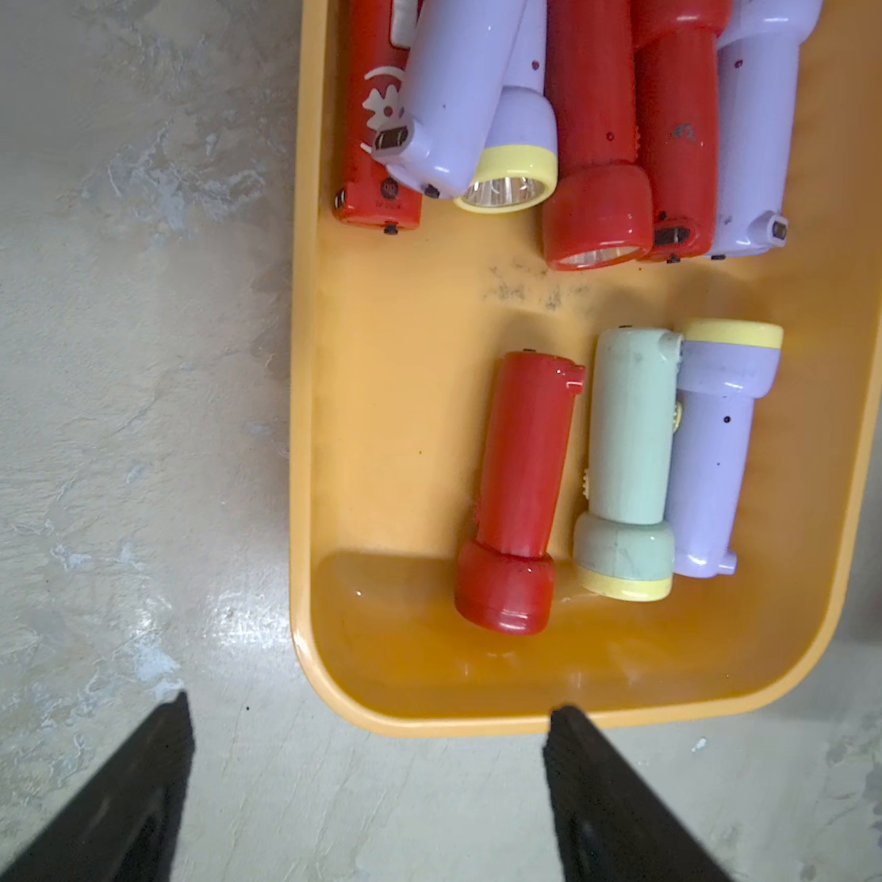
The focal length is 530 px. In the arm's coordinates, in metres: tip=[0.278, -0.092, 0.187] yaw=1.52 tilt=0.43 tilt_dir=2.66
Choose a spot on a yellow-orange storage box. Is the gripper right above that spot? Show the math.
Yellow-orange storage box: at (404, 469)
Going straight down, the gripper lands at: (311, 521)
Gap right in the image ≈ 0.047 m
Gap up in the image ≈ 0.022 m
Image right, in the arm's axes = (cos(yaw), sin(yaw)) = (cos(1.52), sin(1.52)) = (0.051, 0.999)
Image up, in the arm's axes = (-sin(yaw), cos(yaw)) = (-0.999, 0.051)
Move = gap right × image right + gap up × image up = 0.047 × (0.051, 0.999) + 0.022 × (-0.999, 0.051) = (-0.020, 0.048) m
Goal = tip + move = (0.278, -0.092) + (-0.020, 0.048) = (0.258, -0.044) m
Distance to move = √((-0.020)² + 0.048²) = 0.052 m
Lined up (within 0.02 m)? 0.052 ≥ 0.02, so no
